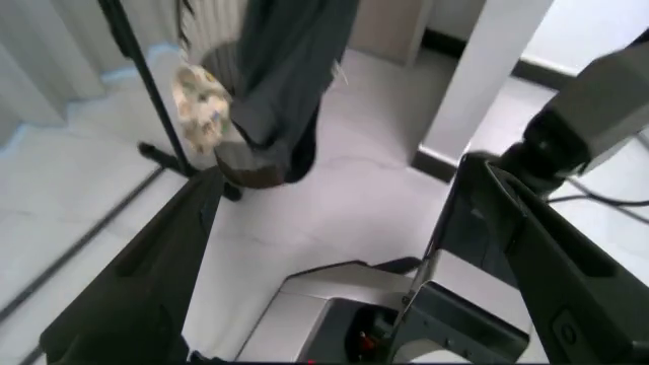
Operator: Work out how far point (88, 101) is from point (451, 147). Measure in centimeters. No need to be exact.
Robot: 133 cm
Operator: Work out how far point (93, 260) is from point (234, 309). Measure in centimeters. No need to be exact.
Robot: 42 cm
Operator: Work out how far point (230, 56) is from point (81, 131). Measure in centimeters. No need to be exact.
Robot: 63 cm
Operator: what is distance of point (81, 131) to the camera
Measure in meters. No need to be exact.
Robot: 1.16 m
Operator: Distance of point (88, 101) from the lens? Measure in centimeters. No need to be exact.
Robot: 124 cm
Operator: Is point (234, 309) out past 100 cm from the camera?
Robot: no
